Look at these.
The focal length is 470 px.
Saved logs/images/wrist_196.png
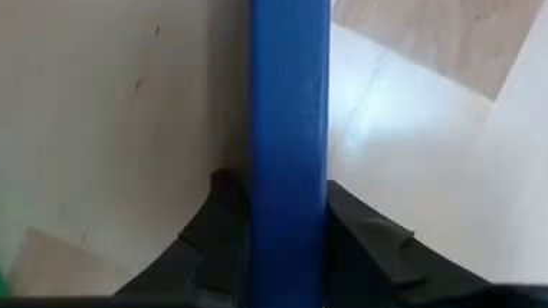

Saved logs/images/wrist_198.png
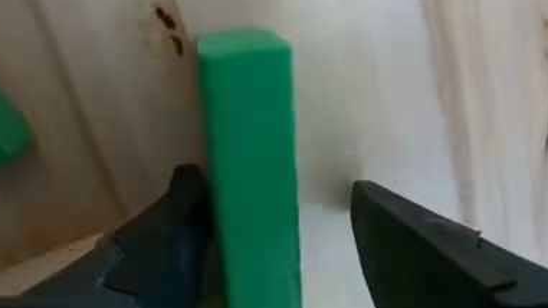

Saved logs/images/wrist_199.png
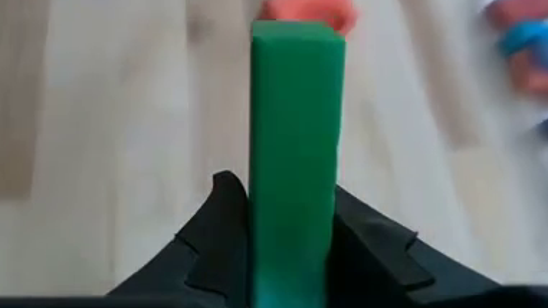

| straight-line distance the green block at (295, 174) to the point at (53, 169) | 20.6 cm |
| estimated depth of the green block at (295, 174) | 7.9 cm |
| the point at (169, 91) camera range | 28.5 cm |
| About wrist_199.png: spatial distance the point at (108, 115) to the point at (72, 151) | 3.0 cm |
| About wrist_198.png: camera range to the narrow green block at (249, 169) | 8.0 cm |
